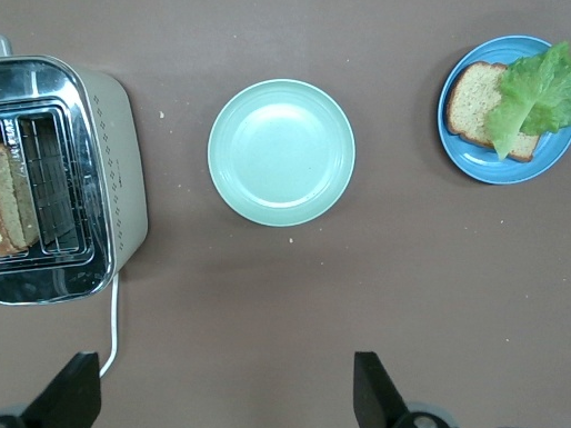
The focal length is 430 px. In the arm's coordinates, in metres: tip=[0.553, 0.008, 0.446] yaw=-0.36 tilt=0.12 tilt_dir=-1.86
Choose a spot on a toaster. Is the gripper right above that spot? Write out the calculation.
Toaster: at (109, 149)
Where the gripper would land: (245, 176)
Error right in the picture ≈ -0.142 m
Error up in the picture ≈ 0.054 m
Picture right, in the arm's axes = (cos(yaw), sin(yaw)) = (cos(-0.36), sin(-0.36)) = (0.936, -0.352)
Picture up, in the arm's axes = (-sin(yaw), cos(yaw)) = (0.352, 0.936)
Move = error right × picture right + error up × picture up = -0.142 × (0.936, -0.352) + 0.054 × (0.352, 0.936) = (-0.114, 0.101) m
Goal = tip + move = (0.553, 0.008) + (-0.114, 0.101) = (0.439, 0.109) m
Length of the move = √((-0.114)² + 0.101²) = 0.152 m
Lined up (within 0.02 m)? 0.152 ≥ 0.02, so no
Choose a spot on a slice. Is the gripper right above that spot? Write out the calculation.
Slice: at (2, 199)
Where the gripper would land: (245, 176)
Error right in the picture ≈ -0.217 m
Error up in the picture ≈ 0.018 m, ignoring height (the point only appears below the landing spot because of the viewpoint)
Picture right, in the arm's axes = (cos(yaw), sin(yaw)) = (cos(-0.36), sin(-0.36)) = (0.936, -0.352)
Picture up, in the arm's axes = (-sin(yaw), cos(yaw)) = (0.352, 0.936)
Move = error right × picture right + error up × picture up = -0.217 × (0.936, -0.352) + 0.018 × (0.352, 0.936) = (-0.197, 0.093) m
Goal = tip + move = (0.553, 0.008) + (-0.197, 0.093) = (0.356, 0.101) m
Length of the move = √((-0.197)² + 0.093²) = 0.218 m
Lined up (within 0.02 m)? 0.218 ≥ 0.02, so no
